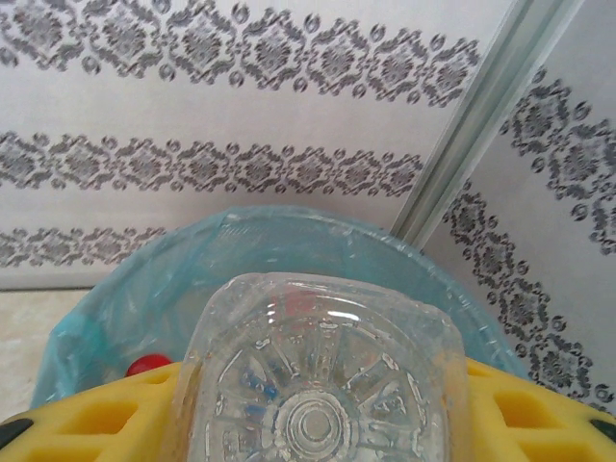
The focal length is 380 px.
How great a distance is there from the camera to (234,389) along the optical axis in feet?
0.246

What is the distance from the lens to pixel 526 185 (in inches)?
14.02

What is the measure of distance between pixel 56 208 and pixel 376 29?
0.383 metres

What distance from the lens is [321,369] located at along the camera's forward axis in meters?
0.080

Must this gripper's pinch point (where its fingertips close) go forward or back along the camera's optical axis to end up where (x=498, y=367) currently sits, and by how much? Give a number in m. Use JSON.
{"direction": "forward", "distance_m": 0.140}

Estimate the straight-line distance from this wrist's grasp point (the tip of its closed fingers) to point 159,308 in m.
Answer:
0.168

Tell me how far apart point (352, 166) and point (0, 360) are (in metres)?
0.467

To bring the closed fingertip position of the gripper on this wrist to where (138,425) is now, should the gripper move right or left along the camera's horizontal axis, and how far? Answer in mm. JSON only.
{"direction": "left", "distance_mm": 29}

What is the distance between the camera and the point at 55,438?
59mm

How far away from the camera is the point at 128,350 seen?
214mm

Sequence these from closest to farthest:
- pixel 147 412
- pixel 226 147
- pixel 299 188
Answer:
1. pixel 147 412
2. pixel 226 147
3. pixel 299 188

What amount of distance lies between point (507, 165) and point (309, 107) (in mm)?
208

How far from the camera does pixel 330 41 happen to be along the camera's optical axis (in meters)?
0.332

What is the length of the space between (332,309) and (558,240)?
1.057 ft

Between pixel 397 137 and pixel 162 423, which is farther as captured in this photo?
pixel 397 137

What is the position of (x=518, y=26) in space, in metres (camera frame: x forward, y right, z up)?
(0.330, 0.185, 0.184)

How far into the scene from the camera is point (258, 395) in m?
0.076

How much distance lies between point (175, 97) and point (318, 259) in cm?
20.1

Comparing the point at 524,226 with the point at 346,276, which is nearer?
the point at 346,276

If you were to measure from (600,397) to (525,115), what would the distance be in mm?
250

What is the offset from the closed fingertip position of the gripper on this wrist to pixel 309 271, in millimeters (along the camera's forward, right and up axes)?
(215, 0, 5)

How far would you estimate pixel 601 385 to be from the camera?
0.291 meters

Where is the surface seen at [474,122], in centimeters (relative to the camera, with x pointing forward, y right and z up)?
(38.7, 17.1, 11.6)

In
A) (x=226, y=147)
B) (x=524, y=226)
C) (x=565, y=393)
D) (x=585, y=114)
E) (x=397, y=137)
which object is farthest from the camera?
(x=397, y=137)

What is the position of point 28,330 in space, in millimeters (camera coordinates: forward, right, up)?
(461, -344, -118)

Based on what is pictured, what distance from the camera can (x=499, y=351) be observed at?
0.237m

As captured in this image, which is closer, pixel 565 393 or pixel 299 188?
pixel 565 393
